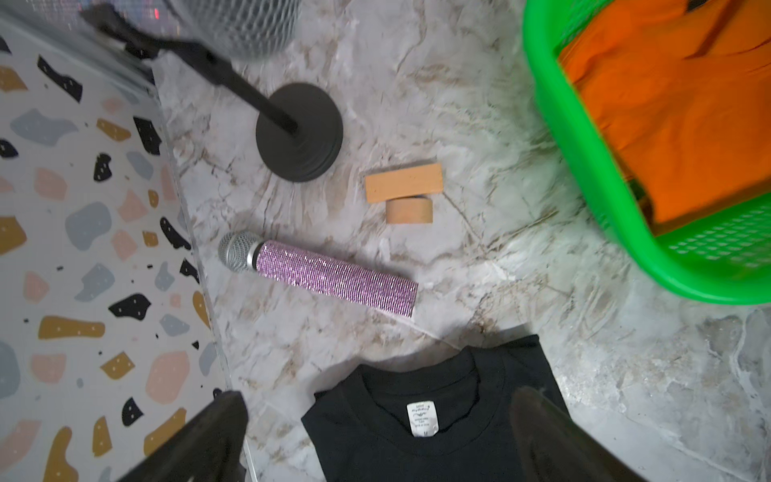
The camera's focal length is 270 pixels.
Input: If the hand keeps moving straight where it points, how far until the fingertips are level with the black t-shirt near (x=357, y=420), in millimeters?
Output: Roughly 121 millimeters
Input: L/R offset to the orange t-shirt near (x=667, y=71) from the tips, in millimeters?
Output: 254 millimeters right
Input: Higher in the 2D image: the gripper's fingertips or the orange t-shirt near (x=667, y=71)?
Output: The orange t-shirt near (x=667, y=71)
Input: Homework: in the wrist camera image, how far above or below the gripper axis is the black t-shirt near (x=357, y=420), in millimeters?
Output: 203 millimeters down
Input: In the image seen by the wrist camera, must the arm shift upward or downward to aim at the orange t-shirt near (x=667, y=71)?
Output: Up
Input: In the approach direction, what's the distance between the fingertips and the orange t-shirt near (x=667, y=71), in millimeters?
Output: Roughly 217 millimeters
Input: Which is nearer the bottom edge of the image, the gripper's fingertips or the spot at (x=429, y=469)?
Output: The spot at (x=429, y=469)
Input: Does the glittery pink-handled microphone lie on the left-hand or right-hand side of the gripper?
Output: Left
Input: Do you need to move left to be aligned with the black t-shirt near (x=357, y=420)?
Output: Yes
